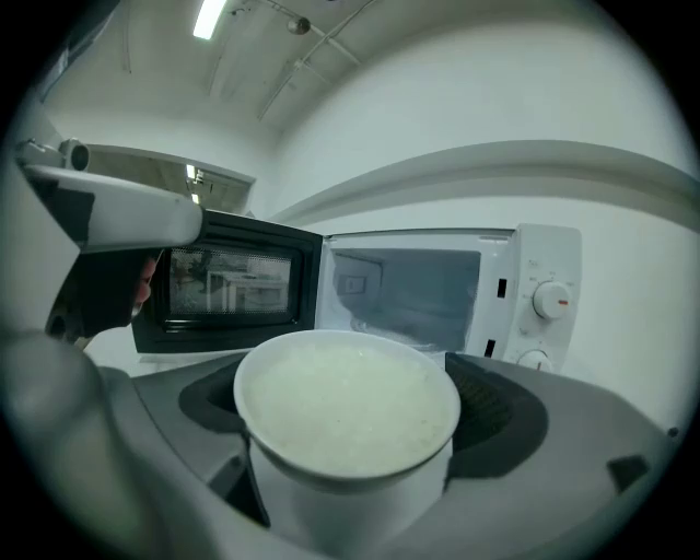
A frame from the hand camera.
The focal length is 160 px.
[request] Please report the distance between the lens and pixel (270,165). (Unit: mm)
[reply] approximately 1928 millimetres
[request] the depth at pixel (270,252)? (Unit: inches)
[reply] approximately 11.2 inches
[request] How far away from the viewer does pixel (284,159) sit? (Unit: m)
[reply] approximately 1.627 metres
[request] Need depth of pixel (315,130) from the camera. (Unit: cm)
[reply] approximately 120.8 centimetres
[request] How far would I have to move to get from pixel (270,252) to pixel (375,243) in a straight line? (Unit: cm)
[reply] approximately 19.0 centimetres
